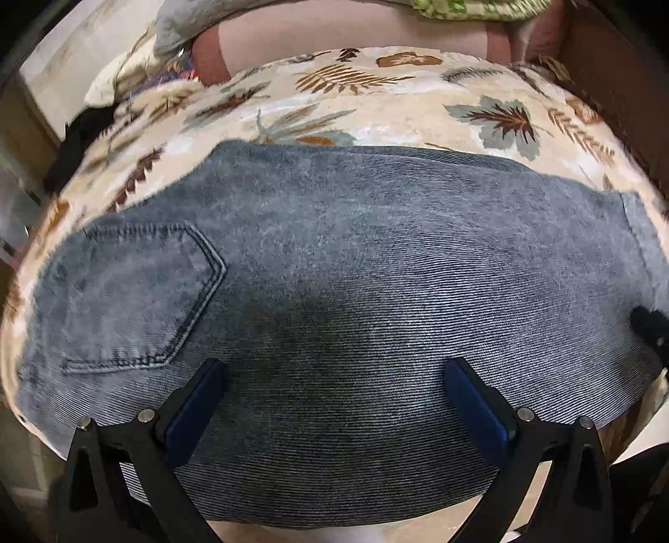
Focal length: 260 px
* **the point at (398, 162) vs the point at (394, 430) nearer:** The point at (394, 430).
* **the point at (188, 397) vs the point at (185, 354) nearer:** The point at (188, 397).
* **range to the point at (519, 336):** 98mm.
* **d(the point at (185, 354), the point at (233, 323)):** 31mm.
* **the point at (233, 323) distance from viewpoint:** 117mm.
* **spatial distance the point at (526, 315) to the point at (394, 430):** 85mm.
